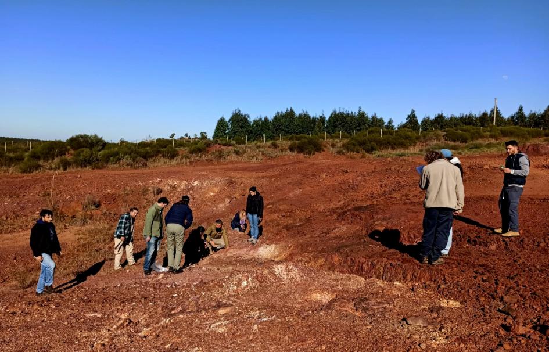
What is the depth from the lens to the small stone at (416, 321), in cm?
437.9
